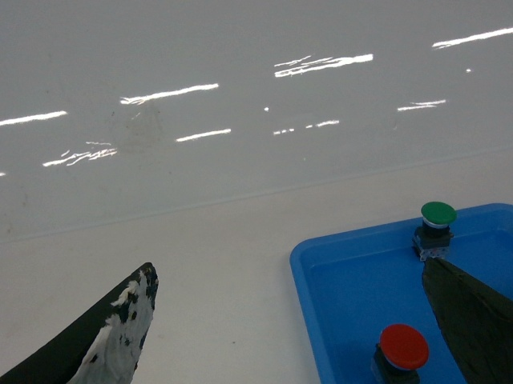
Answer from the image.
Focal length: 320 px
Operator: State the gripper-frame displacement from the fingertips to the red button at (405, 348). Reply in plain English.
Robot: The fingertips need to go 10.9 cm right, 17.3 cm down and 9.1 cm forward.
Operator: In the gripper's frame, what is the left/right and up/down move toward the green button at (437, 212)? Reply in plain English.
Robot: In the tool frame, pointing the fingers straight at the green button at (437, 212) calls for a shift of 20.2 cm right and 14.1 cm down.
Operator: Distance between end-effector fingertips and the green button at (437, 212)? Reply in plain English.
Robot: Roughly 35.2 cm.
